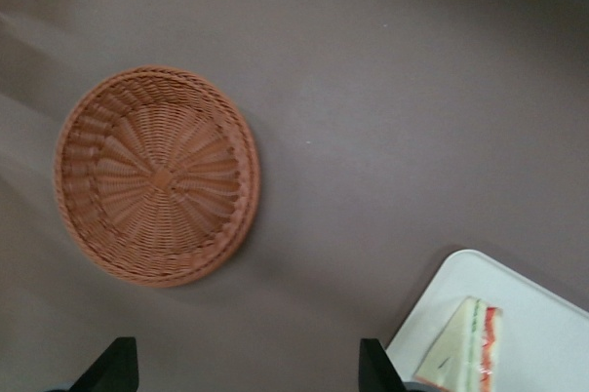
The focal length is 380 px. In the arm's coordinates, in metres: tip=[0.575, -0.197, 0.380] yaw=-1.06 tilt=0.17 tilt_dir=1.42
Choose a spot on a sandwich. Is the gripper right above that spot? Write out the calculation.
Sandwich: pixel (467, 353)
Going straight down, the gripper lands at: (306, 243)
Offset right in the picture ≈ 0.196 m
Offset up in the picture ≈ -0.125 m
Picture right, in the arm's axes = (cos(yaw), sin(yaw)) = (cos(-1.06), sin(-1.06)) = (0.489, -0.872)
Picture up, in the arm's axes = (-sin(yaw), cos(yaw)) = (0.872, 0.489)
Move = offset right · picture right + offset up · picture up = 0.196 · (0.489, -0.872) + (-0.125) · (0.872, 0.489) = (-0.013, -0.232) m
Target = tip + move = (0.575, -0.197) + (-0.013, -0.232) = (0.562, -0.429) m
Length of the move = √((-0.013)² + (-0.232)²) = 0.232 m
Lined up (within 0.02 m)? 0.232 ≥ 0.02, so no
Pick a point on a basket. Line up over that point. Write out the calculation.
Basket: pixel (156, 175)
Going straight down, the gripper lands at: (306, 243)
Offset right in the picture ≈ -0.215 m
Offset up in the picture ≈ 0.101 m
Picture right, in the arm's axes = (cos(yaw), sin(yaw)) = (cos(-1.06), sin(-1.06)) = (0.489, -0.872)
Picture up, in the arm's axes = (-sin(yaw), cos(yaw)) = (0.872, 0.489)
Move = offset right · picture right + offset up · picture up = -0.215 · (0.489, -0.872) + 0.101 · (0.872, 0.489) = (-0.017, 0.237) m
Target = tip + move = (0.575, -0.197) + (-0.017, 0.237) = (0.558, 0.040) m
Length of the move = √((-0.017)² + 0.237²) = 0.238 m
Lined up before moving (within 0.02 m)? 0.238 ≥ 0.02, so no
